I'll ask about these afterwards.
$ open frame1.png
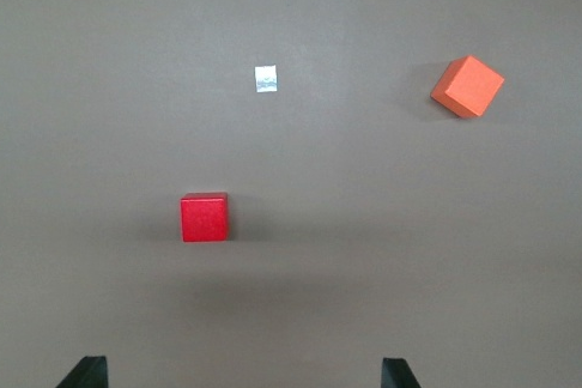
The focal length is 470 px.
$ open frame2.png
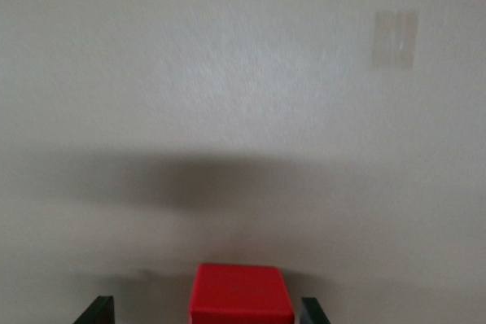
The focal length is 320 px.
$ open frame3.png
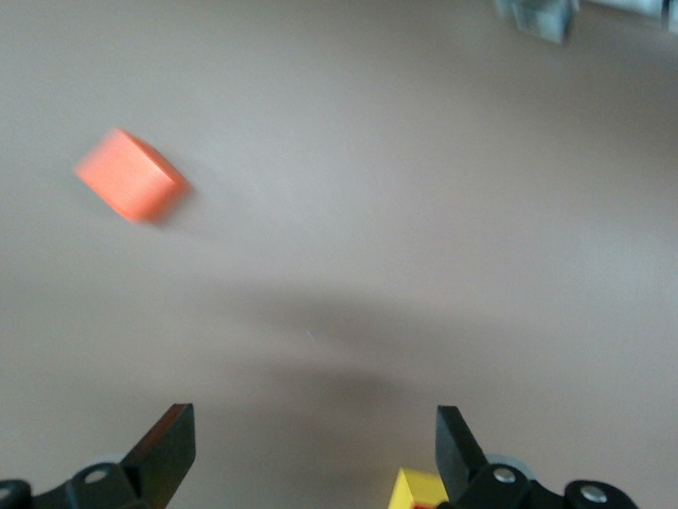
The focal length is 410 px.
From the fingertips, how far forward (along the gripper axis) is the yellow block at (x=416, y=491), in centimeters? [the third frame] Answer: The along-axis distance from the fingertips to the yellow block at (x=416, y=491) works out to 19.1 cm.
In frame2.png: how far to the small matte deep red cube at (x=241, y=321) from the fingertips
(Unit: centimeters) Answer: Measured at the fingertips, my distance to the small matte deep red cube at (x=241, y=321) is 2.5 cm.
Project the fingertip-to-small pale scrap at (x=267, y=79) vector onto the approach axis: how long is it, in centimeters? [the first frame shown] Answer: Projected onto the approach axis, the distance from the fingertips to the small pale scrap at (x=267, y=79) comes to 39.6 cm.
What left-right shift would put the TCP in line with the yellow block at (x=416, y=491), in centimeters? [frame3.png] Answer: The arm's lateral step to align the jaws with the yellow block at (x=416, y=491) is 7.7 cm right.
